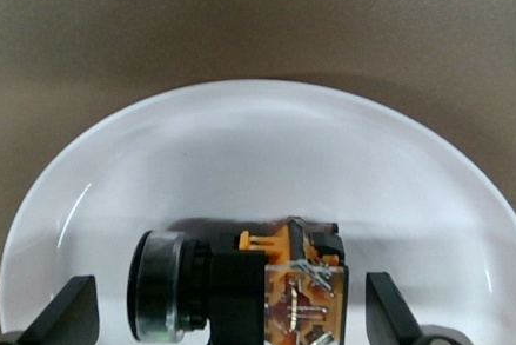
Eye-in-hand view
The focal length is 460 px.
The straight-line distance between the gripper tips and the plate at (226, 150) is 50 mm.
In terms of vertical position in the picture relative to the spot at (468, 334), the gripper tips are further up.
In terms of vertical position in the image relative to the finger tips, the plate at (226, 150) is further up.
